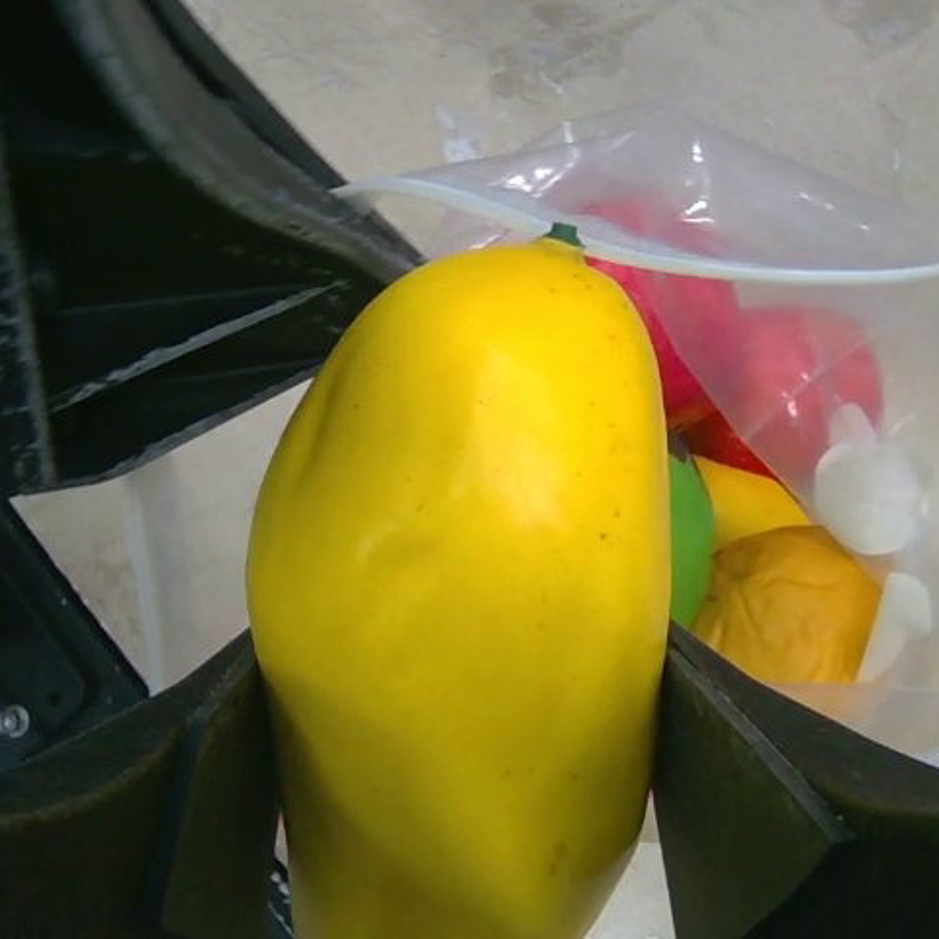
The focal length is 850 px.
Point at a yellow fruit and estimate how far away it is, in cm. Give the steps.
Position in the image: (460, 568)
Opposite edges: (247, 588), (668, 588)
Span in pixels = 668 - 247 = 421 px
Actual span ~ 5.6 cm
Distance = focal length * actual span / span in pixels = 850 * 5.6 / 421 = 11.3 cm
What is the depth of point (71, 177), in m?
0.096
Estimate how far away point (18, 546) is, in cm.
37.5
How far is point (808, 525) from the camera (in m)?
0.227
